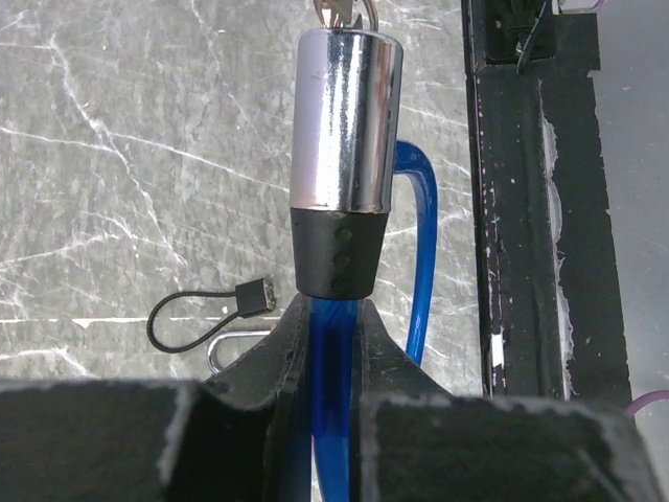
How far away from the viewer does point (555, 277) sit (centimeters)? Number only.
41.1

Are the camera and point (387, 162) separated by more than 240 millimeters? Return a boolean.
false

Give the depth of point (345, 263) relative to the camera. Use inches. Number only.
4.1

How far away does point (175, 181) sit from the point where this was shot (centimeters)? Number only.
51.5

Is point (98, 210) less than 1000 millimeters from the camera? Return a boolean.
true

